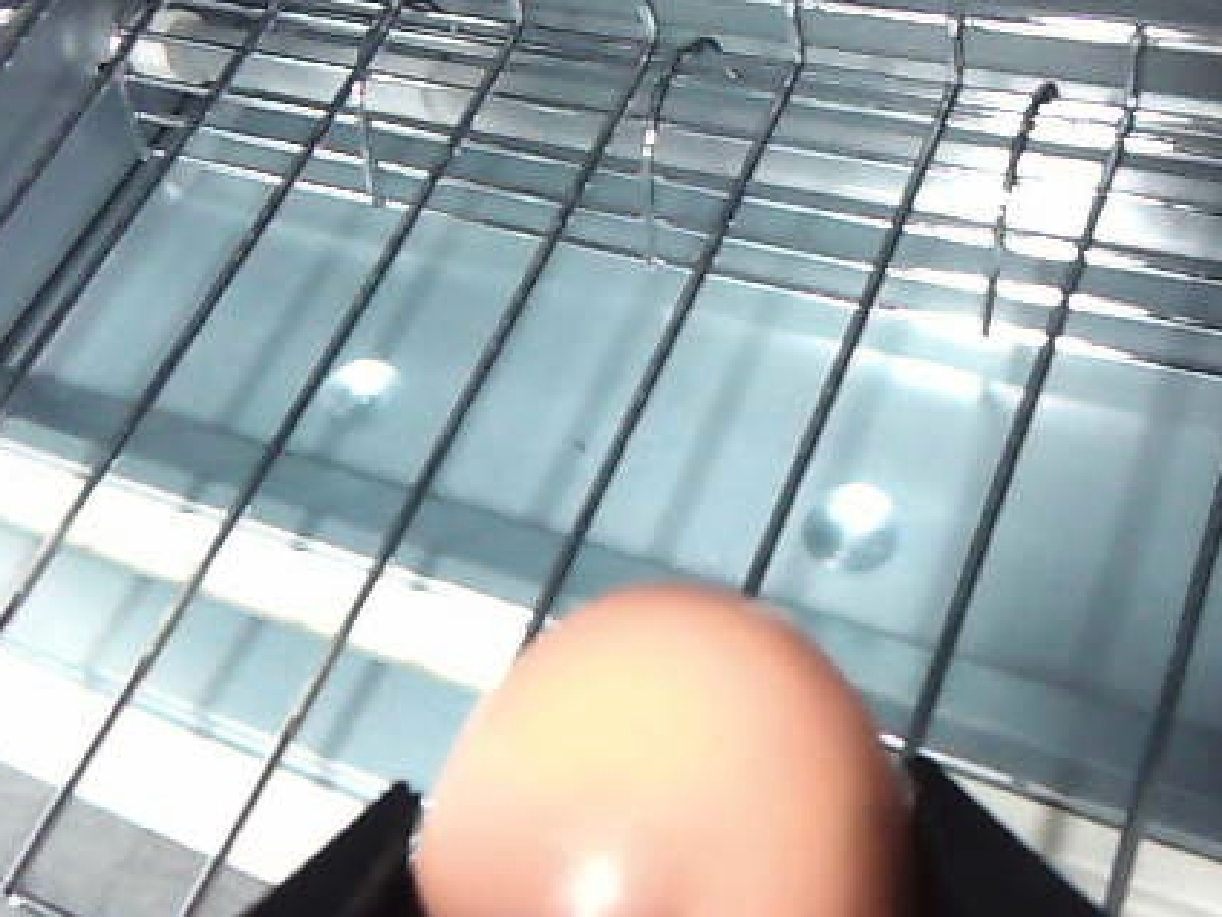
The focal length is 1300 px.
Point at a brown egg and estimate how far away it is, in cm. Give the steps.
Position in the image: (661, 863)
Edges: (422, 891), (906, 891)
Span in pixels = 906 - 422 = 484 px
Actual span ≈ 3.6 cm
Depth = focal length * actual span / span in pixels = 1300 * 3.6 / 484 = 9.7 cm
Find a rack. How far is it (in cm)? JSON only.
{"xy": [1134, 200], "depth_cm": 25.0}
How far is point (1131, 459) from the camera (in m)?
0.226
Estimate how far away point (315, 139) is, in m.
0.262
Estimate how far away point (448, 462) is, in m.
0.251
